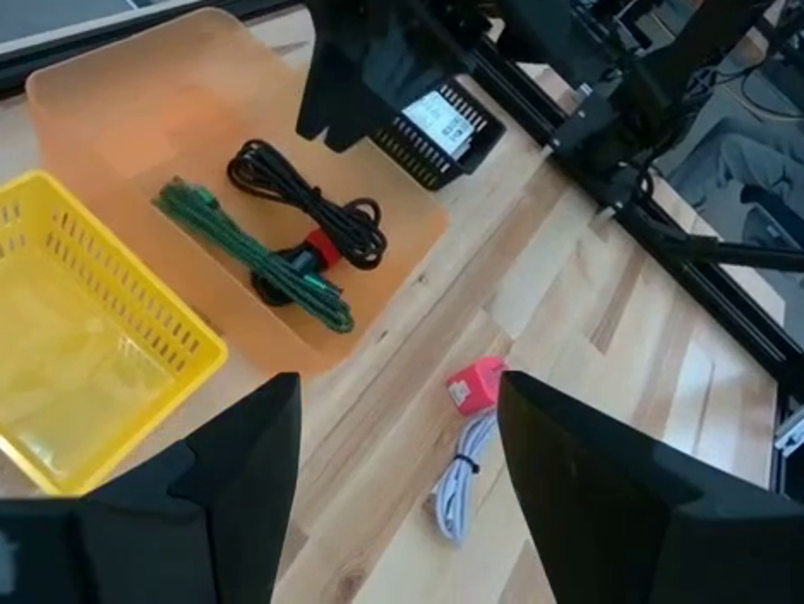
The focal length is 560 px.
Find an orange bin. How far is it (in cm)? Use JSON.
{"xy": [151, 107], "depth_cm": 43.5}
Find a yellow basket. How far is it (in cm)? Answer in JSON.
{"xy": [6, 294], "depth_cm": 32.2}
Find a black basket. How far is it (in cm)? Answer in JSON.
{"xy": [426, 160], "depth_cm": 52.7}
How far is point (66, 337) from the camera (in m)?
0.328
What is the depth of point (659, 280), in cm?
68.5
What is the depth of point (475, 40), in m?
0.265
